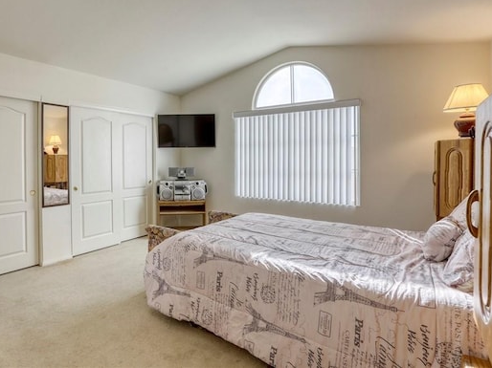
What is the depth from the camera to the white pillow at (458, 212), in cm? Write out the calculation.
Opposite edges: (465, 197), (465, 229)
Actual size parallel to the image plane ≈ 20.3 cm
Apparent size = 229 - 197 = 32 px
Focal length ≈ 300 px
Distance = focal length × actual size / apparent size = 300 × 20.3 / 32 = 190.3 cm
